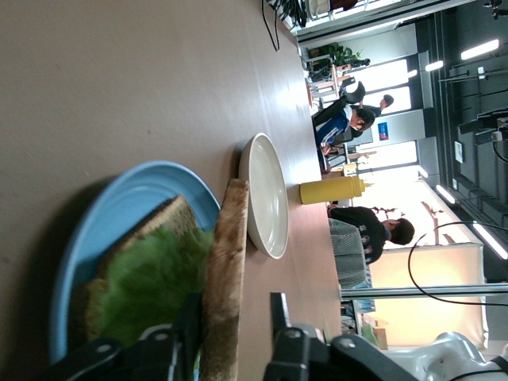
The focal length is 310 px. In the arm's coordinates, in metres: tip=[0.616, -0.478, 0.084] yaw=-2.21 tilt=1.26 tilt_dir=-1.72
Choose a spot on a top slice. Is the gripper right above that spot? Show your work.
Top slice: at (226, 254)
Where the gripper would land: (156, 311)
Gap right in the picture ≈ -0.026 m (measured in the arm's xy plane; from this camera angle, the point appears right of the landing spot)
Gap up in the picture ≈ 0.025 m
Picture right, in the arm's axes = (cos(yaw), sin(yaw)) = (cos(-2.21), sin(-2.21)) = (-0.597, -0.803)
Picture up, in the arm's axes = (-sin(yaw), cos(yaw)) = (0.803, -0.597)
Move = gap right × picture right + gap up × picture up = -0.026 × (-0.597, -0.803) + 0.025 × (0.803, -0.597) = (0.036, 0.006) m
Target = tip + move = (0.616, -0.478) + (0.036, 0.006) = (0.652, -0.472) m
Distance to move = √(0.036² + 0.006²) = 0.036 m
Lined up (within 0.02 m)? 0.036 ≥ 0.02, so no
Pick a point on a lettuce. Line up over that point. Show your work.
Lettuce: at (151, 278)
Where the gripper would land: (156, 311)
Gap right in the picture ≈ -0.004 m
Gap up in the picture ≈ 0.019 m
Picture right, in the arm's axes = (cos(yaw), sin(yaw)) = (cos(-2.21), sin(-2.21)) = (-0.597, -0.803)
Picture up, in the arm's axes = (-sin(yaw), cos(yaw)) = (0.803, -0.597)
Move = gap right × picture right + gap up × picture up = -0.004 × (-0.597, -0.803) + 0.019 × (0.803, -0.597) = (0.018, -0.008) m
Target = tip + move = (0.616, -0.478) + (0.018, -0.008) = (0.634, -0.486) m
Distance to move = √(0.018² + (-0.008)²) = 0.01970 m
Already lined up (within 0.02 m)? 0.01970 < 0.02, so yes
